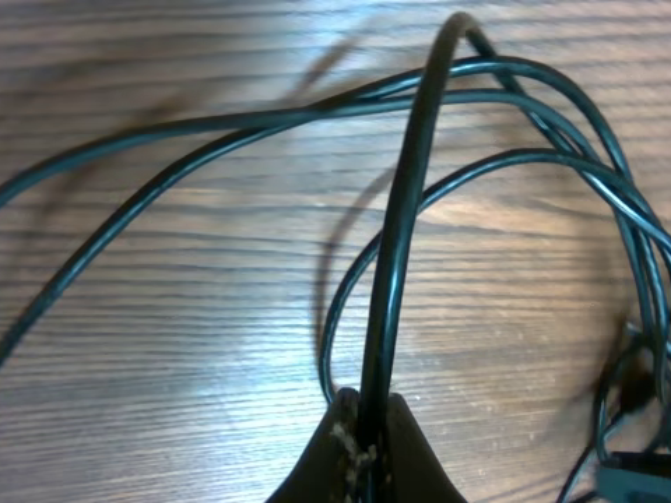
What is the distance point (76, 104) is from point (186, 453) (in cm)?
14.2

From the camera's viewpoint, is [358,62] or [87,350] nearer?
[358,62]

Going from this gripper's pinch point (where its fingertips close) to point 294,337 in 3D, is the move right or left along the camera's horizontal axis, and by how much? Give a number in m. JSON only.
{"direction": "left", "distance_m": 0.024}

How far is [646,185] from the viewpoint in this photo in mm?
187

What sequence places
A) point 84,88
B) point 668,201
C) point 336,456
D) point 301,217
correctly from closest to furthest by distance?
1. point 336,456
2. point 84,88
3. point 301,217
4. point 668,201

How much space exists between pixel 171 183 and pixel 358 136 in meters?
0.064

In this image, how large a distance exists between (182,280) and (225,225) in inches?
1.02

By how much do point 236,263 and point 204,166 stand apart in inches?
1.42

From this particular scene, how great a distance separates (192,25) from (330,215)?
7.4 cm

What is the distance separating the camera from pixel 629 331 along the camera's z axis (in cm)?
22.0

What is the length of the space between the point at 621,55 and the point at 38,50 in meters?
0.195

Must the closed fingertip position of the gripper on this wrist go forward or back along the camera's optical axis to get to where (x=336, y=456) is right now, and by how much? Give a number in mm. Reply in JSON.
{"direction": "back", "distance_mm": 30}

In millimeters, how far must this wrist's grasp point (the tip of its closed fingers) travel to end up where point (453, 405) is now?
137

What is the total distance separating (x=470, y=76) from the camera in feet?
0.515

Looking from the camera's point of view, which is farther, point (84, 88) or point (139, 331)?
point (139, 331)

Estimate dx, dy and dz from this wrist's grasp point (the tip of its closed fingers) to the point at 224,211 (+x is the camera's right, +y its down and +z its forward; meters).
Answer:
(-0.046, -0.048, 0.066)

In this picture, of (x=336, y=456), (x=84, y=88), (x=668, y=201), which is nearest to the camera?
(x=336, y=456)

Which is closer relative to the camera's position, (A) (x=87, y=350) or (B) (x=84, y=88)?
(B) (x=84, y=88)

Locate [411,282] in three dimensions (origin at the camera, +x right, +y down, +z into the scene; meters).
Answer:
(0.032, 0.013, 0.185)

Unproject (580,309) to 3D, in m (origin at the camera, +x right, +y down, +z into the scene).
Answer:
(0.118, 0.028, 0.208)

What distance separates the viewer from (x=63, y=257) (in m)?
0.158

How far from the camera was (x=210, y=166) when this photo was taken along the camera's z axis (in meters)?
0.154

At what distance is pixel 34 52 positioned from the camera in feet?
0.441

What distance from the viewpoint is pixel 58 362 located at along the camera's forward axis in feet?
0.563

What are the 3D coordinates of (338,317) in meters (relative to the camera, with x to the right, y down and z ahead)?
(0.002, 0.027, 0.184)

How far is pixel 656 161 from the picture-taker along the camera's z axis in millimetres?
183

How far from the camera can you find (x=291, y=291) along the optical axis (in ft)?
0.579
